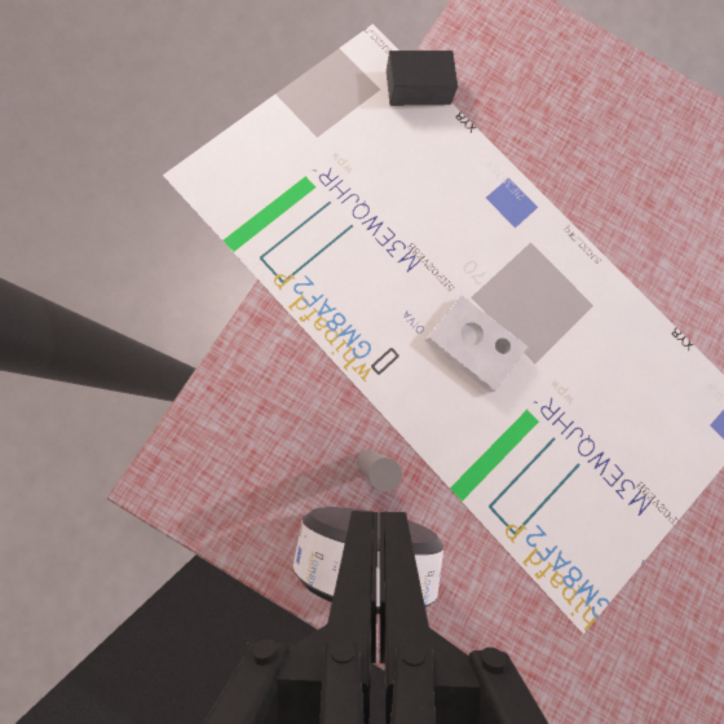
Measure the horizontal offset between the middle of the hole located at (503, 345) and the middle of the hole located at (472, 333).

About 1.0 inches

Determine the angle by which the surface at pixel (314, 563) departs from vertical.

About 42 degrees

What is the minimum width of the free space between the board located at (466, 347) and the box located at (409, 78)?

About 6.6 inches

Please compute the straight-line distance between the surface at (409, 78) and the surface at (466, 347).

About 8.6 inches

